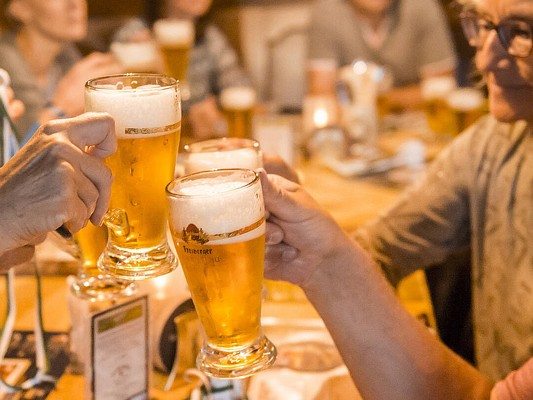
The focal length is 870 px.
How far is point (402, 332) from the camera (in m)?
0.827
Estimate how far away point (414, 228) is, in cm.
115.8
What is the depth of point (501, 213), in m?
1.078
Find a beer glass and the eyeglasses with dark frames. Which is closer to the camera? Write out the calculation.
Beer glass: pixel (224, 265), depth ≈ 65.8 cm
Eyeglasses with dark frames: pixel (505, 33), depth ≈ 98.0 cm
Comparison: 65.8 < 98.0
Answer: beer glass
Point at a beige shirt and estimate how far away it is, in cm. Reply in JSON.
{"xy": [507, 243], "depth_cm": 107.0}
